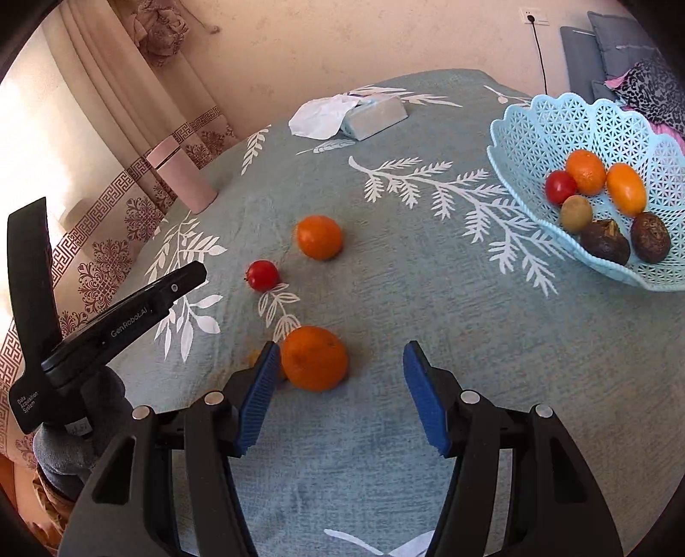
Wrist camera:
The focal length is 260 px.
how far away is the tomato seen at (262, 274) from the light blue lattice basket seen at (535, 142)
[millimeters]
~274 mm
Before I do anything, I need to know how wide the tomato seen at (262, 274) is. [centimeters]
~2.8 cm
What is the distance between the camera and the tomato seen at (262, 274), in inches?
~8.5 in
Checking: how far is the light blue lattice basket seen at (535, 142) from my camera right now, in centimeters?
~16.3 cm
